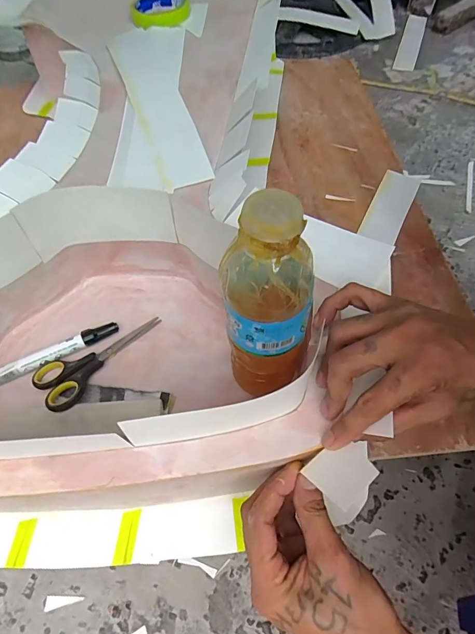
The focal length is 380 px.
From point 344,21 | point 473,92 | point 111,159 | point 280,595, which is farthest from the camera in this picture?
point 344,21

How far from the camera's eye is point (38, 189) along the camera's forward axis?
418mm

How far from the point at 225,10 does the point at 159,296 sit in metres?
0.507

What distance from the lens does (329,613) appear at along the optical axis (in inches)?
8.92

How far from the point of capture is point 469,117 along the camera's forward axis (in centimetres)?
109.0

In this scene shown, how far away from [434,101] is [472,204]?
41.9 cm

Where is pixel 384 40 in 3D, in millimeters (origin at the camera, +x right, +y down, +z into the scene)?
(475, -896, 1296)

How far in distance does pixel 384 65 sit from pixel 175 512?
4.694 feet

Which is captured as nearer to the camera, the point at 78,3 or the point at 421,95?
the point at 78,3

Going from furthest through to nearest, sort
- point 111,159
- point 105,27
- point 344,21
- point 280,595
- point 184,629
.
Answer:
point 344,21 > point 105,27 > point 184,629 > point 111,159 > point 280,595

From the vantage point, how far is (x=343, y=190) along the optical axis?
1.967 ft

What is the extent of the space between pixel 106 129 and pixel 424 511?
0.687m

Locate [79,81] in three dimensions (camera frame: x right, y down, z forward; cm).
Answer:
(-20.3, -30.2, 50.0)

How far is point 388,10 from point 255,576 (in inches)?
69.35

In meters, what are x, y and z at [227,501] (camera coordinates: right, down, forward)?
(-0.010, 0.179, 0.364)

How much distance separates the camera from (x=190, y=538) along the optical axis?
0.349m

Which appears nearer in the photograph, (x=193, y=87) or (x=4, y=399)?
(x=4, y=399)

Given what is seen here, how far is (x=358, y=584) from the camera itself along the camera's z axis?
23.5 cm

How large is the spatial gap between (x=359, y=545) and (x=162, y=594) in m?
0.290

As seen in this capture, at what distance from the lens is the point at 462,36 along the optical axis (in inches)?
50.86

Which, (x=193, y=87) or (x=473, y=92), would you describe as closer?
(x=193, y=87)

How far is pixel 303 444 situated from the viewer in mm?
270

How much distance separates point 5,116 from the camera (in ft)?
2.388
